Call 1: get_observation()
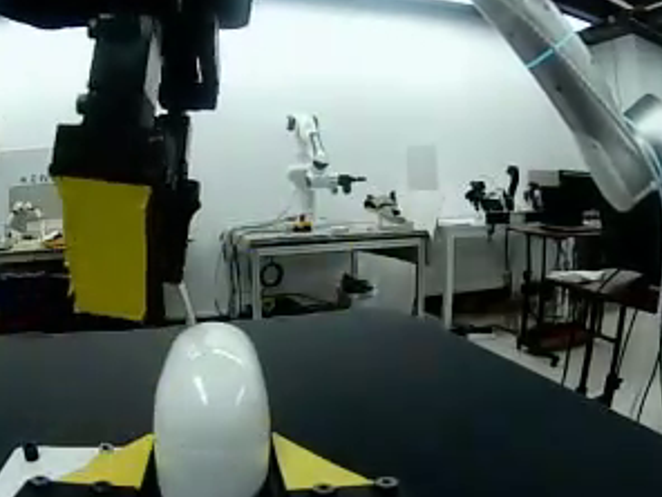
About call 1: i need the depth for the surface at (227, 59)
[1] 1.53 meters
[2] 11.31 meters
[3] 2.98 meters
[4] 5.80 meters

3

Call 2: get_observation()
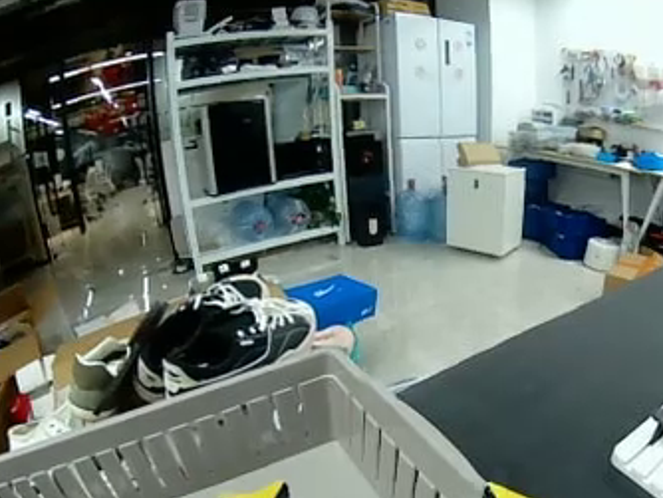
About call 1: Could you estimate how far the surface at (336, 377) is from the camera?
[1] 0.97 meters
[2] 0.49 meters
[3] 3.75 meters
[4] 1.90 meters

2

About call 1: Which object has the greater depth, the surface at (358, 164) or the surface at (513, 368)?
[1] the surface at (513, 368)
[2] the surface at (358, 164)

2

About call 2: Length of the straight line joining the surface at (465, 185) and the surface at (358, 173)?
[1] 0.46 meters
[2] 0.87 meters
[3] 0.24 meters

2

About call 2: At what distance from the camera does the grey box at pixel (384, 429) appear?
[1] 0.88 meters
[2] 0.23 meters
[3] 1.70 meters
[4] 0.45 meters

2

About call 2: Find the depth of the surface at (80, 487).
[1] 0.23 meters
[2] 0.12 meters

1

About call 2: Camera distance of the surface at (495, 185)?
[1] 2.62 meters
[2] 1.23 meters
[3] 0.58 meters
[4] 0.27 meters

1

